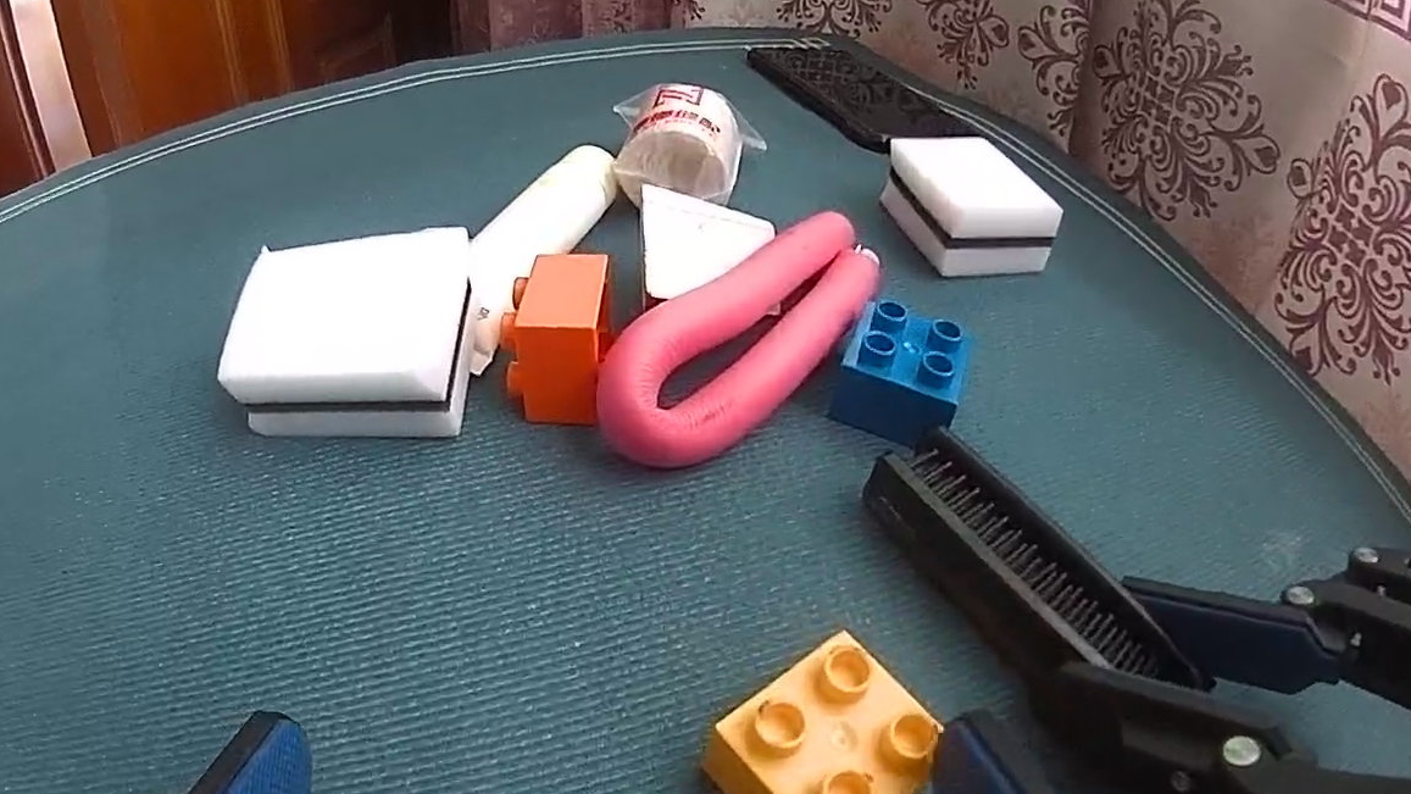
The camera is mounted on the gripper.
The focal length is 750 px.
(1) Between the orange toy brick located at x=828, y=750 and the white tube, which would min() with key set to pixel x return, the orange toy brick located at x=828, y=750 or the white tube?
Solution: the white tube
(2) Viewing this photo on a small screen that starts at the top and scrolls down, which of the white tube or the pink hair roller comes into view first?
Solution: the white tube
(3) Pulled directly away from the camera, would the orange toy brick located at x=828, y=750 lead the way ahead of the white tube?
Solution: no
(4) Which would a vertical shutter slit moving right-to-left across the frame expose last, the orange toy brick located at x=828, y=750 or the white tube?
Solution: the white tube
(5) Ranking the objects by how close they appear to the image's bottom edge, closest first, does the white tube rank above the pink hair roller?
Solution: no
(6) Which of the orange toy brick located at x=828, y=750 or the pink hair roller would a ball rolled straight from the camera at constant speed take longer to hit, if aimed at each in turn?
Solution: the pink hair roller
